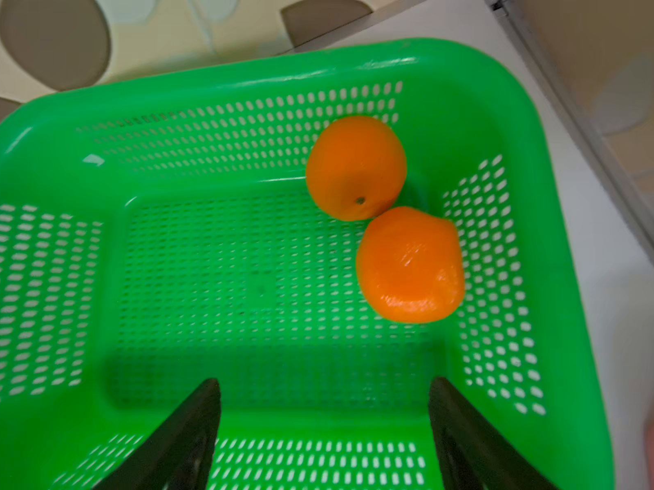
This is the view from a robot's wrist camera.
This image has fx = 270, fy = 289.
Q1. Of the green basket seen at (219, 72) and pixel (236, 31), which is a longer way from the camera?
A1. I think pixel (236, 31).

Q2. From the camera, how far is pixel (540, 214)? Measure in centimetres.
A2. It's roughly 14.2 cm from the lens.

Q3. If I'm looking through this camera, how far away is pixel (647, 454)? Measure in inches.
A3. It's about 7.5 in away.

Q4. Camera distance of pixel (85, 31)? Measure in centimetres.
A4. About 23.3 cm.

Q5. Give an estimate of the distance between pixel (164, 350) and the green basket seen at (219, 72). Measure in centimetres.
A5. About 22.2 cm, straight-line.

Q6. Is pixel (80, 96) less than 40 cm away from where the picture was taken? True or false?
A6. true

